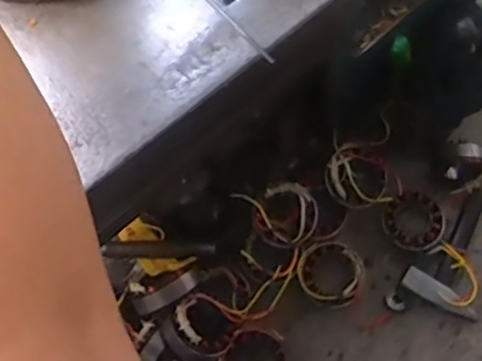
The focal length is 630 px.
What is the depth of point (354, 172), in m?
0.872
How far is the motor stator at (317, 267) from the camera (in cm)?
88.3
